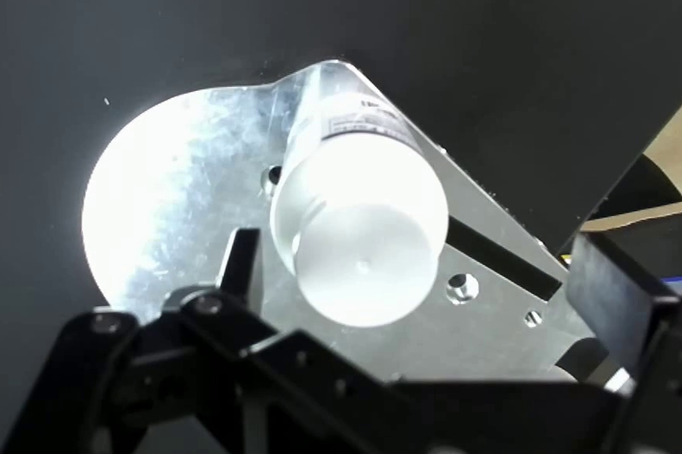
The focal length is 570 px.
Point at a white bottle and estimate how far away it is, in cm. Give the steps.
Location: (359, 206)
Opposite edges: (279, 182), (447, 225)
Span in pixels = √((447 − 279)² + (225 − 182)²) = 173 px
Physical span ≈ 5.1 cm
Distance from the camera = focal length × physical span / span in pixels = 570 × 5.1 / 173 = 16.8 cm
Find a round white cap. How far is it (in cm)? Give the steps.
Location: (366, 257)
Opposite edges: (294, 263), (436, 263)
Span in pixels = 436 − 294 = 142 px
Physical span ≈ 3.9 cm
Distance from the camera = focal length × physical span / span in pixels = 570 × 3.9 / 142 = 15.7 cm
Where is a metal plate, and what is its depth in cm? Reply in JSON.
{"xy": [174, 191], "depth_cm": 25.6}
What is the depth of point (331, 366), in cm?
8.9
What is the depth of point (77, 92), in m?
0.262
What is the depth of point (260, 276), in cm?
15.3
